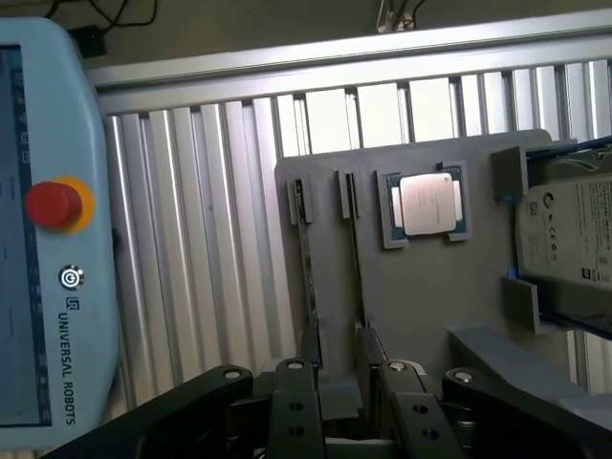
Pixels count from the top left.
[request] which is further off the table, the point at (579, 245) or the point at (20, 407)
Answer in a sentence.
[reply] It's the point at (579, 245).
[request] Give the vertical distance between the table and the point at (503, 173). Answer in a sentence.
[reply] It's 18 millimeters up.
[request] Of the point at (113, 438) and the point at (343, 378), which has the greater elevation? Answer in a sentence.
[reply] The point at (113, 438) is higher.
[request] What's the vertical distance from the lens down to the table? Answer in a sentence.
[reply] The camera is at 290 millimeters.
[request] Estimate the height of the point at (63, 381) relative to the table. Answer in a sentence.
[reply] It's 40 millimeters up.
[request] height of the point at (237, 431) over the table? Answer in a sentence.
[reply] It's 193 millimeters up.
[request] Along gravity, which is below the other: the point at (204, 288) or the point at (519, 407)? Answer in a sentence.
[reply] It's the point at (204, 288).
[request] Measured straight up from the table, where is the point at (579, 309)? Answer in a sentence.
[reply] Its height is 62 millimeters.
